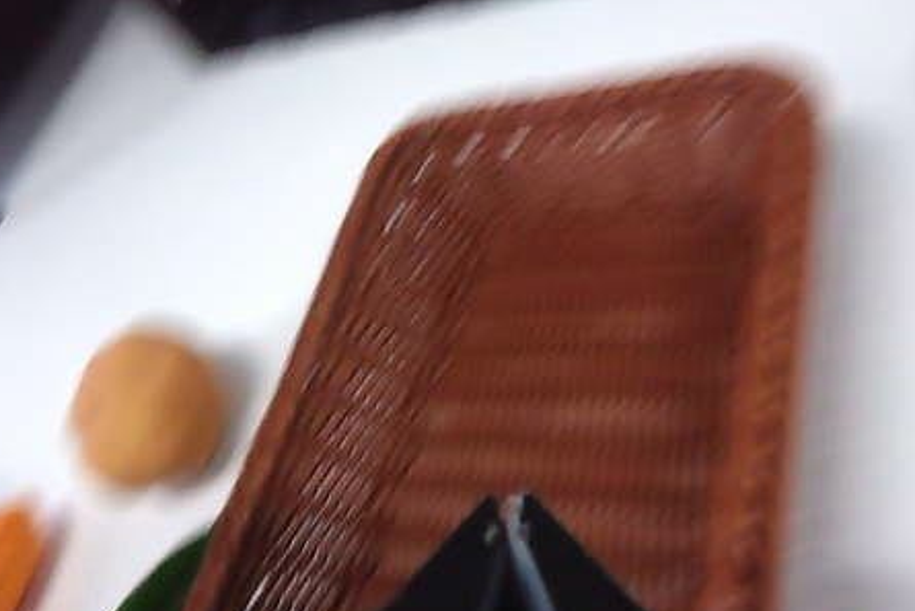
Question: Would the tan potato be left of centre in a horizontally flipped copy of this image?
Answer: No

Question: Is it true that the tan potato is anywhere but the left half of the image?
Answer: No

